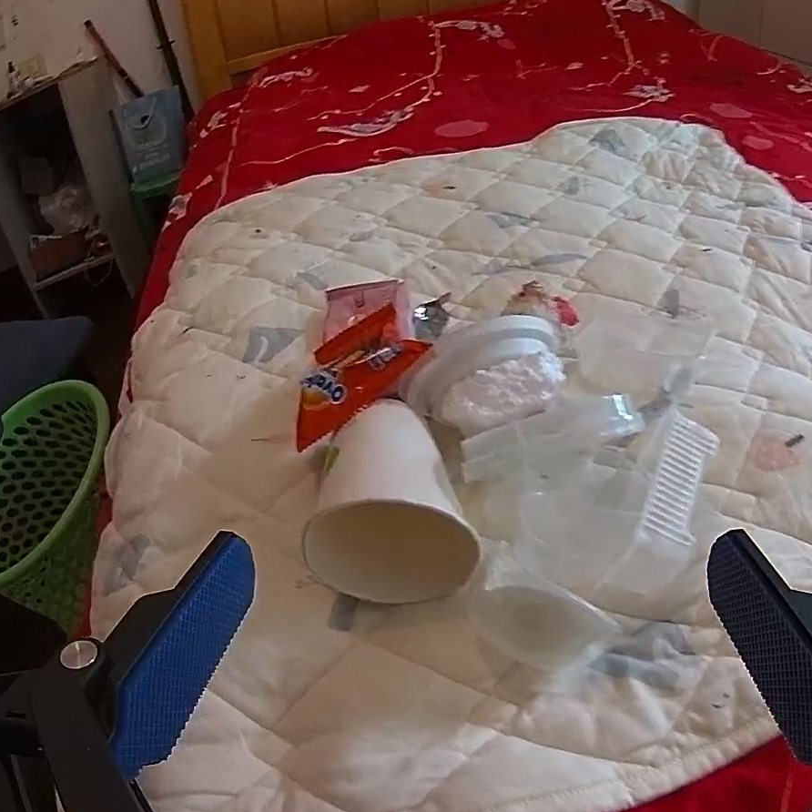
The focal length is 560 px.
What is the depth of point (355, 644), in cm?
22.5
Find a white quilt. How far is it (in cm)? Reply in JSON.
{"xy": [352, 739], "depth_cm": 18.7}
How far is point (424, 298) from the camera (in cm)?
45.9
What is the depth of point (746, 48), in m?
1.25
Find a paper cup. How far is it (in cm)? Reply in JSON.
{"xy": [388, 533], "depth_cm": 22.4}
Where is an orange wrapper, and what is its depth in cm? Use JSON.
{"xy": [358, 365], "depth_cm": 28.3}
